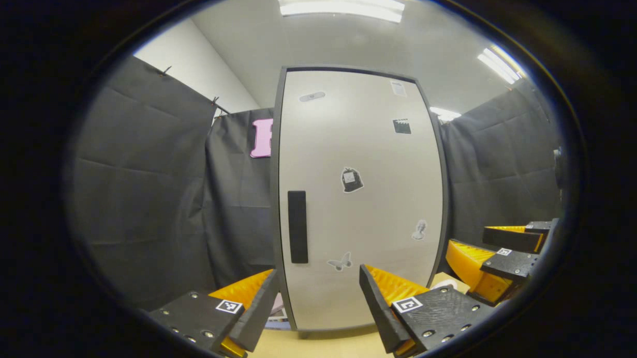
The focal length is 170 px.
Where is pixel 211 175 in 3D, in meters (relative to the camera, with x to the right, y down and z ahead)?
(-0.689, -0.026, 0.906)

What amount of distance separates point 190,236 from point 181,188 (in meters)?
0.334

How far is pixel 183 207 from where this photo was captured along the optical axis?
0.714 m

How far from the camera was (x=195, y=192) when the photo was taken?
832 millimetres

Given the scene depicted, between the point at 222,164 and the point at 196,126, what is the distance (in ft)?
1.337

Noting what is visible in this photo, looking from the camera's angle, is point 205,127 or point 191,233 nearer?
point 191,233

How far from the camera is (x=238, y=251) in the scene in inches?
32.64

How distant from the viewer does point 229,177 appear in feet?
3.006

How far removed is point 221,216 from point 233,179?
0.271 metres

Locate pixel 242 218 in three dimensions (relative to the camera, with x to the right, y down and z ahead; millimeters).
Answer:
(-434, 259, 851)

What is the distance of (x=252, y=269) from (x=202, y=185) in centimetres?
70.3

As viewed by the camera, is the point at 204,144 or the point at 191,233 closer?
the point at 191,233

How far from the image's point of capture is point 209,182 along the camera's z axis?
896mm

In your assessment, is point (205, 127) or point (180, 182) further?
point (205, 127)

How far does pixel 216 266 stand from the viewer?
31.08 inches

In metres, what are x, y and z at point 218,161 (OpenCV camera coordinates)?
(-0.654, -0.133, 0.933)

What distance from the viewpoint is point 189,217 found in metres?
0.744

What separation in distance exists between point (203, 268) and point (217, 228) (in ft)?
1.129

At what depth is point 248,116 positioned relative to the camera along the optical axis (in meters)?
1.071

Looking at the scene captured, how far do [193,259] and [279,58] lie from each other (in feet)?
9.042

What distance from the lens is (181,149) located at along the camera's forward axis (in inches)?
29.34
